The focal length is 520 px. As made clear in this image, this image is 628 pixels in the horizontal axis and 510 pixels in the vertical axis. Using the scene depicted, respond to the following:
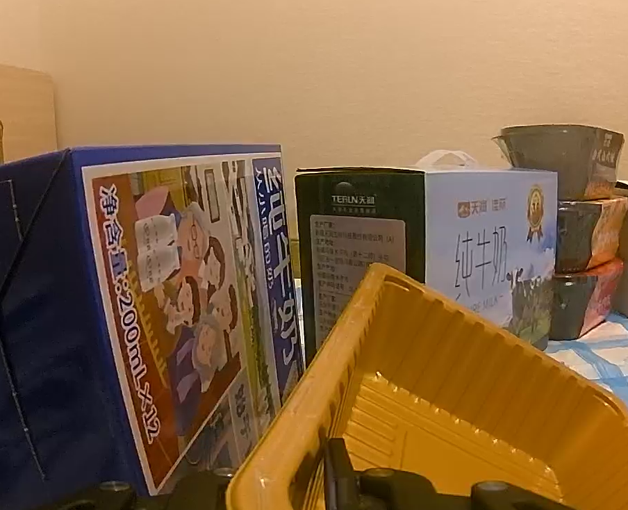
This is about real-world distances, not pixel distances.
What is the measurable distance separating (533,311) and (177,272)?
0.42m

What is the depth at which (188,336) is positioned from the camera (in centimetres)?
20.6

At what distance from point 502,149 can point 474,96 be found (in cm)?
66.8

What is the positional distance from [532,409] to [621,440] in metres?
0.07

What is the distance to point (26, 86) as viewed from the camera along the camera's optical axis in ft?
3.62

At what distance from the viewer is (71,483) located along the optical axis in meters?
0.16

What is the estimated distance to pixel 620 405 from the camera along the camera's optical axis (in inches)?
11.59

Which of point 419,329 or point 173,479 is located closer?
point 173,479

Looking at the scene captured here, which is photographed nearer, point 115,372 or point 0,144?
point 115,372

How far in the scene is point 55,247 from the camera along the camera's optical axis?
14.1cm

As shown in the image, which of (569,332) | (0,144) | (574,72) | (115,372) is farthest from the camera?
(574,72)

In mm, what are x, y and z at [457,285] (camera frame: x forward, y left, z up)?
(380, -108, -21)

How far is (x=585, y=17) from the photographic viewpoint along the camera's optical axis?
44.15 inches

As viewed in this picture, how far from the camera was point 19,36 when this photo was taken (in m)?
1.10

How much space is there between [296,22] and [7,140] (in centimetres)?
74.0

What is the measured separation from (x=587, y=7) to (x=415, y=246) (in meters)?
1.20

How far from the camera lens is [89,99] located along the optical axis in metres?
1.25

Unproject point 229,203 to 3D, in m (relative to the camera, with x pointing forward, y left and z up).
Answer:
(0.271, 0.044, 0.027)

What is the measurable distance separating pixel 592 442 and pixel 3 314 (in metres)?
0.34

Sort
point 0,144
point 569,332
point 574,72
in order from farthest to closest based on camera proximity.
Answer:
point 574,72
point 0,144
point 569,332

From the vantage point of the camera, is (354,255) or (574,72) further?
(574,72)

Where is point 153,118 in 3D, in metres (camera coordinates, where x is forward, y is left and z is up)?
(1.251, 0.406, 0.357)

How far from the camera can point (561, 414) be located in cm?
31.5
